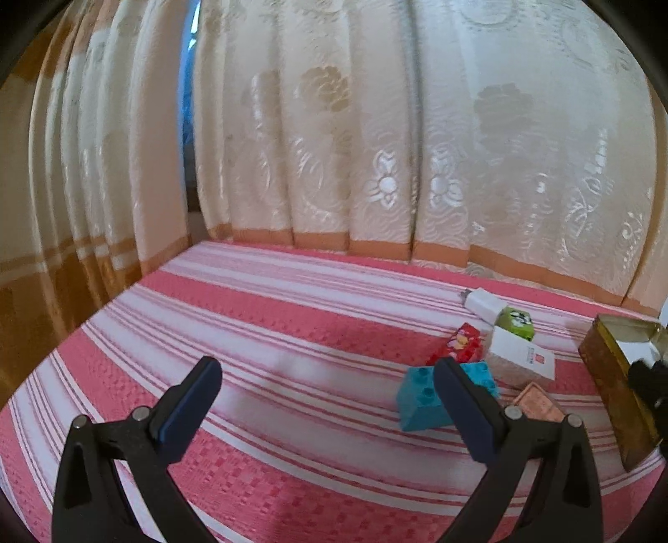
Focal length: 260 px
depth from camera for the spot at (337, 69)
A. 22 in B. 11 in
B.

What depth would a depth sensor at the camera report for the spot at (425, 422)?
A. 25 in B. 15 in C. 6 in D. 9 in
C.

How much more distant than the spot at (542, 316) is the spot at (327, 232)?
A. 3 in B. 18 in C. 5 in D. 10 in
C.

